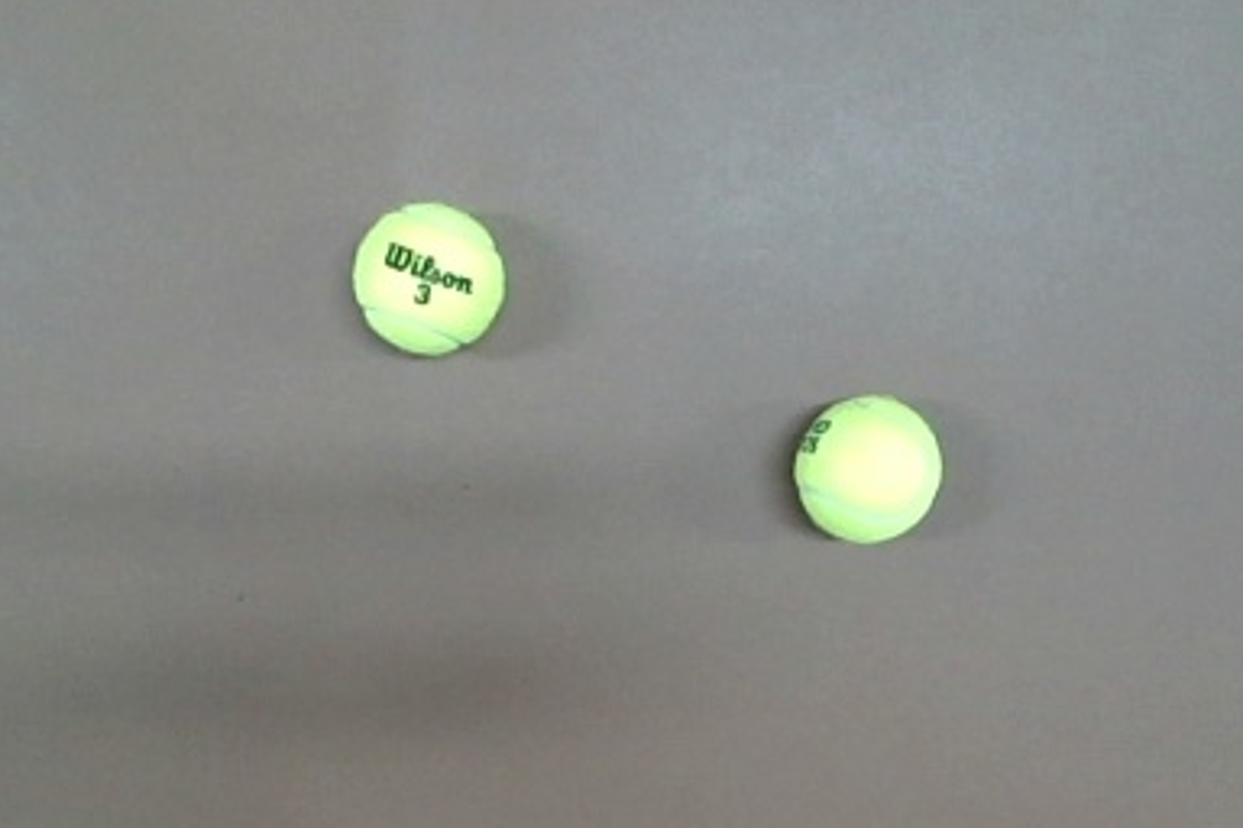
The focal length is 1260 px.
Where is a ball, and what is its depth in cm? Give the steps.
Location: (425, 279)
Opposite edges: (354, 279), (503, 279)
Size in the image = 503 - 354 = 149 px
Actual size: about 6.6 cm
Distance from the camera = focal length * actual size / size in the image = 1260 * 6.6 / 149 = 55.8 cm
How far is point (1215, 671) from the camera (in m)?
0.649
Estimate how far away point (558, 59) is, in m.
0.594
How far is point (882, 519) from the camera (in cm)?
57.6
